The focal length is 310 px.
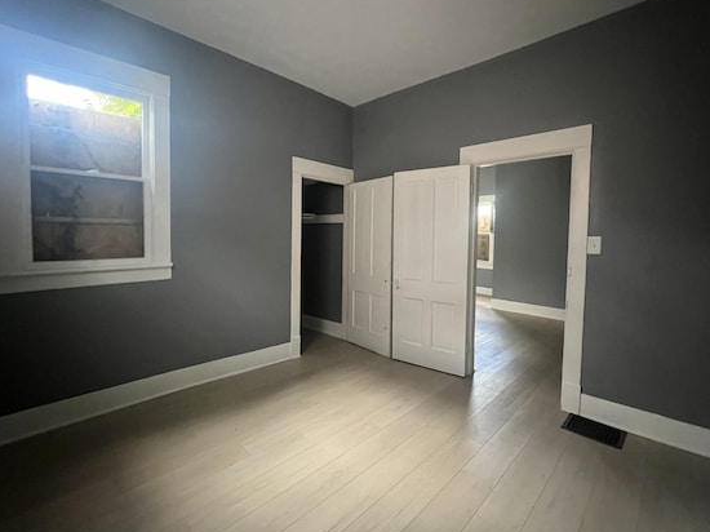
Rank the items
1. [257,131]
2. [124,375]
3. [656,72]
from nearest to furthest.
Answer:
[656,72] < [124,375] < [257,131]

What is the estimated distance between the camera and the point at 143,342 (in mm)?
2609

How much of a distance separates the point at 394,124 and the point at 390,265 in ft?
5.44

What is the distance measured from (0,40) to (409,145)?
3174 millimetres

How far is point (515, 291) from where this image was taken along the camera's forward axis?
5.73m

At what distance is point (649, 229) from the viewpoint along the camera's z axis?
206cm

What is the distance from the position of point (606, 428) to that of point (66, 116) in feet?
14.7

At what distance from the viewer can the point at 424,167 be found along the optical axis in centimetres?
333

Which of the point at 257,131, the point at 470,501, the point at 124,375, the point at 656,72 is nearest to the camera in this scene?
the point at 470,501

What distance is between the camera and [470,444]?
6.83 ft

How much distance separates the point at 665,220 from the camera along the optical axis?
200 cm

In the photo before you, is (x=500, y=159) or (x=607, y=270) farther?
(x=500, y=159)

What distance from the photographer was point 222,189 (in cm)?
293

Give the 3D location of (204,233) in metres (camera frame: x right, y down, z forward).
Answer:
(-1.34, -0.31, 2.85)

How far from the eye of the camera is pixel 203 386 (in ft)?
9.47

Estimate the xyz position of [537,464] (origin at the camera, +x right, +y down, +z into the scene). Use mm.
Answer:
(1111, 1189, 1892)

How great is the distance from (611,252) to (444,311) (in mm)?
1463

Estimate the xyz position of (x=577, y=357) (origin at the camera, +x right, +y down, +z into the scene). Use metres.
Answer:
(1.76, 0.71, 2.40)

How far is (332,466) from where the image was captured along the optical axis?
1.90m

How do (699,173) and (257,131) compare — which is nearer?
(699,173)

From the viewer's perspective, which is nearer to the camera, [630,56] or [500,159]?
[630,56]

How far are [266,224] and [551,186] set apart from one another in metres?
4.89

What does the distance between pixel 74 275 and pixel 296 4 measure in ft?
8.18
